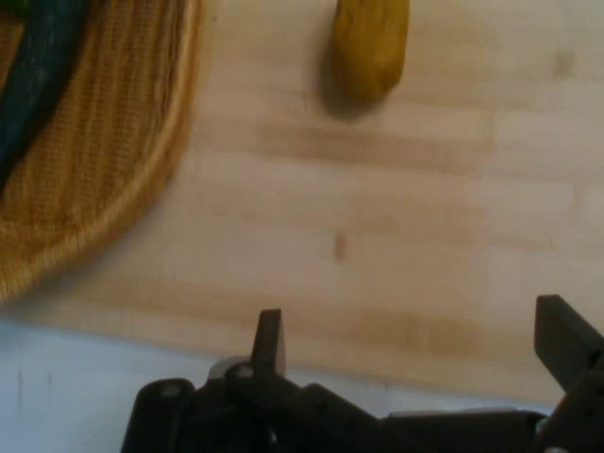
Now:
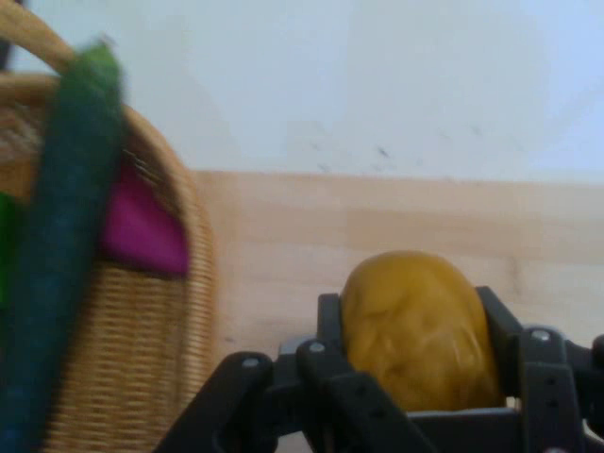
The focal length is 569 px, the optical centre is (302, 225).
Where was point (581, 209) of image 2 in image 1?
out of view
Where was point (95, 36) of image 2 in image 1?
out of view
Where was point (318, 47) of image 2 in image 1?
out of view
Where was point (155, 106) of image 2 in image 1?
out of view
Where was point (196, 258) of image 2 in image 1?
out of view
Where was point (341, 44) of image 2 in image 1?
out of view
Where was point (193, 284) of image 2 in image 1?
out of view
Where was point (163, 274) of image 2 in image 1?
out of view
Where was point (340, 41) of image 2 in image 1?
out of view
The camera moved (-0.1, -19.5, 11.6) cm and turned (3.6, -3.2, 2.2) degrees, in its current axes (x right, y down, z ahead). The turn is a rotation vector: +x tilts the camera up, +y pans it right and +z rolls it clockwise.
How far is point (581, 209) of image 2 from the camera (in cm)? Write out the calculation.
In image 1: out of view, so can't triangulate
Depth by eye ≈ 32.7 cm
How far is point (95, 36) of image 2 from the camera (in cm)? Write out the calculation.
In image 1: out of view, so can't triangulate
Depth by eye ≈ 44.3 cm
